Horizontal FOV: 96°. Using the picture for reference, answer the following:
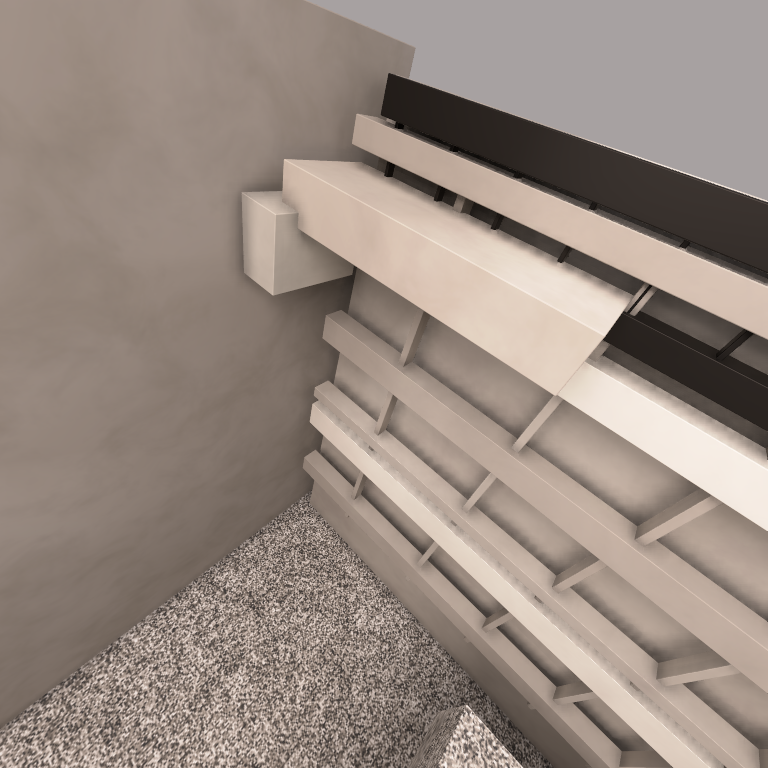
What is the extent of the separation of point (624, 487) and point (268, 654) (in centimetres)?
138.4

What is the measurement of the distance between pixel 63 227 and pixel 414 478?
2.878 ft

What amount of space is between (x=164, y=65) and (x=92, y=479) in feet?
2.563

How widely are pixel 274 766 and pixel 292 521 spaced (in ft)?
2.667

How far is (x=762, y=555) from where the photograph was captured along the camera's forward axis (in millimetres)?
588

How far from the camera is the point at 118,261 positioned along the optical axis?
54.8 centimetres

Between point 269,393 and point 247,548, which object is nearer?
point 269,393

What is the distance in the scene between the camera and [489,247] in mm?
517

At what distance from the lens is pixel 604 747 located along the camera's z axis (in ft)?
3.147

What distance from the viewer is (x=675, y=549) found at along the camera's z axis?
67.8 cm

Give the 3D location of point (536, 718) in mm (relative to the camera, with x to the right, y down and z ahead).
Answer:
(542, 1190, 1226)

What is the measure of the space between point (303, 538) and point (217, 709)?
629 millimetres

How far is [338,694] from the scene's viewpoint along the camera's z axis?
1.280 m

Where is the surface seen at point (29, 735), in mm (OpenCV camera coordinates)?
(-1075, 1066, 1046)

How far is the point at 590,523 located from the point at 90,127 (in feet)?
3.312

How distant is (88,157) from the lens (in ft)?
1.485

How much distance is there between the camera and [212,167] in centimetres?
56.9

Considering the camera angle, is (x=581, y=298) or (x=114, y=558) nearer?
(x=581, y=298)

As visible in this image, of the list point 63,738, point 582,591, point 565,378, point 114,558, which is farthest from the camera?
point 63,738

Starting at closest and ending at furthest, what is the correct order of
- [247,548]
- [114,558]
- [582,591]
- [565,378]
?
[565,378] → [582,591] → [114,558] → [247,548]

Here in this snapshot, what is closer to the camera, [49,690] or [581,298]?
[581,298]

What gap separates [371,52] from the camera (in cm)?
65.5

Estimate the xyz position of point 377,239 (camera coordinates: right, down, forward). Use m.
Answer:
(-0.010, -0.225, 0.536)
